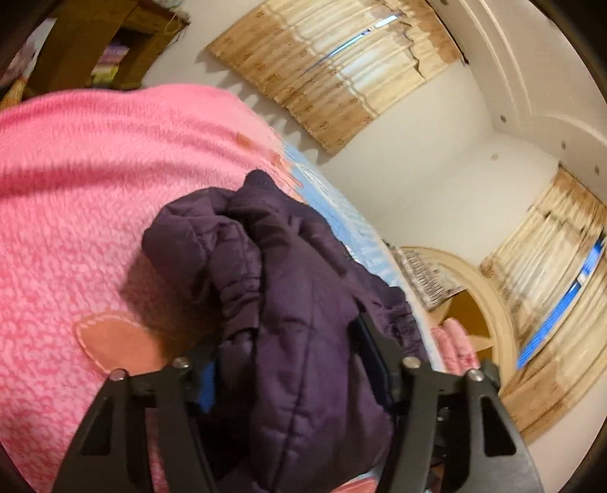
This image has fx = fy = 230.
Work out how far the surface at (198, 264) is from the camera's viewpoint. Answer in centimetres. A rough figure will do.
The depth is 10cm.
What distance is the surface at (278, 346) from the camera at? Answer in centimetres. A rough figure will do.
9cm from the camera.
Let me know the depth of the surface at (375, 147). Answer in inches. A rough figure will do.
Maybe 69in.
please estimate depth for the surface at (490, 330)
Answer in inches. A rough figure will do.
I'd estimate 38in.
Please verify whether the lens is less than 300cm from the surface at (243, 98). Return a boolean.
true
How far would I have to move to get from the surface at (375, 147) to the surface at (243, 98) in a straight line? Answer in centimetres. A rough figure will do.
It's about 115cm.
